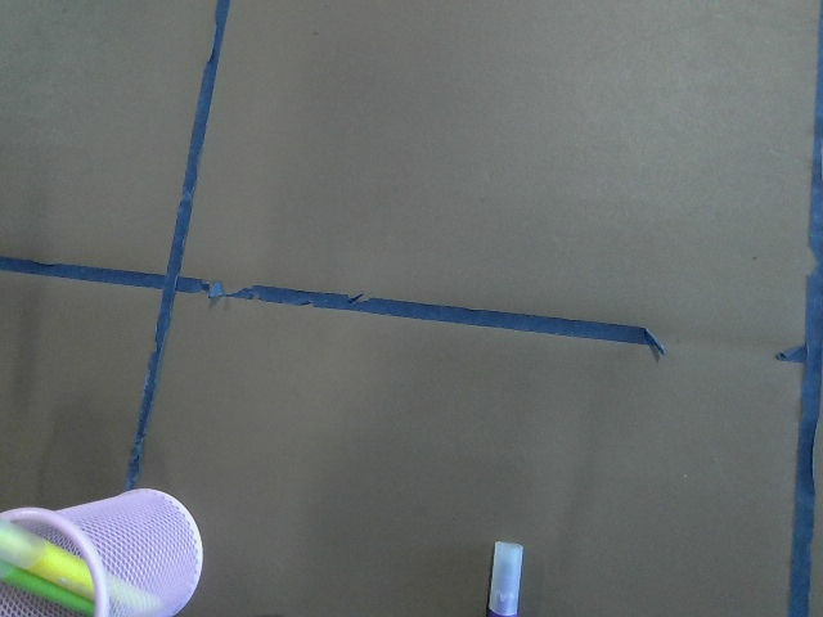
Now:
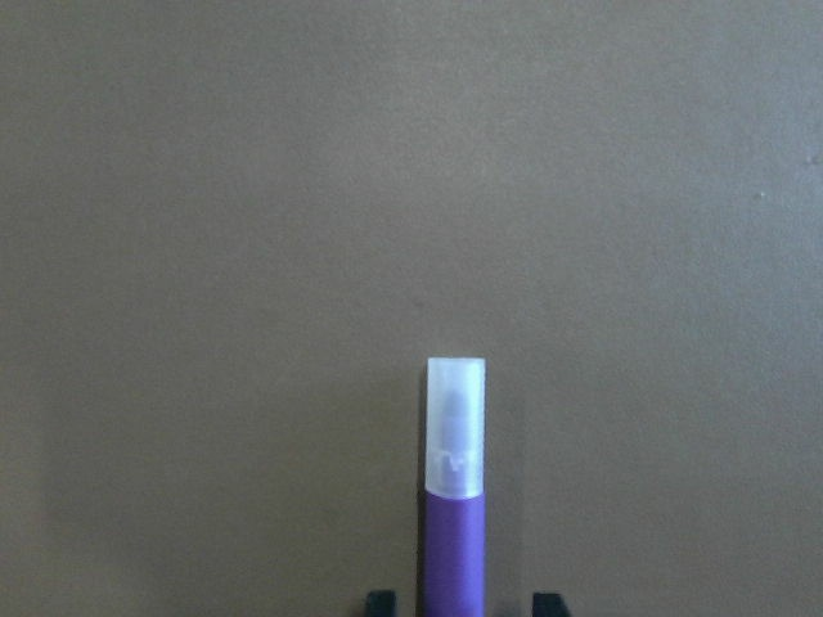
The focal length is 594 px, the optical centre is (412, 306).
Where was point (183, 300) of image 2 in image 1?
[387, 497]
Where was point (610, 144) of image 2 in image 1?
[599, 441]
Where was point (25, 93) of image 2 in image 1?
[329, 396]
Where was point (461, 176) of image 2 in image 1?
[520, 451]
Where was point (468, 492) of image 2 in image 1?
[508, 613]
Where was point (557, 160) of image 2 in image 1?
[570, 447]
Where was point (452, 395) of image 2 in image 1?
[505, 563]
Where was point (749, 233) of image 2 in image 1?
[675, 496]
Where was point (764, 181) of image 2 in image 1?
[686, 468]
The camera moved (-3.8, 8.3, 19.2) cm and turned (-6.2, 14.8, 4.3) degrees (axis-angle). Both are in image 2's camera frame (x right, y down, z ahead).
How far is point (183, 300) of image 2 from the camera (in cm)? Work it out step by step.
Match in image 1: (387, 497)
Lens distortion: small
Without the rotation = (387, 497) rotated by (6.2, -14.8, -4.3) degrees = (244, 442)
Parallax in y = 442 - 300 = 142 px
Pixels from centre = 442 - 306 = 136 px
Depth = (focal length * move down - pixels from centre * move ahead) / parallax = (594 * 8.3 - 136 * 19.2) / 142 = (4930.2 - 2611.2) / 142 = 2319 / 142 = 16.3 cm
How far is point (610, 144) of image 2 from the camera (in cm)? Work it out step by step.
Match in image 1: (599, 441)
Lens distortion: small
Without the rotation = (599, 441) rotated by (6.2, -14.8, -4.3) degrees = (445, 362)
Parallax in y = 362 - 144 = 218 px
Pixels from centre = 362 - 306 = 56 px
Depth = (focal length * move down - pixels from centre * move ahead) / parallax = (594 * 8.3 - 56 * 19.2) / 218 = (4930.2 - 1075.2) / 218 = 3855 / 218 = 17.7 cm
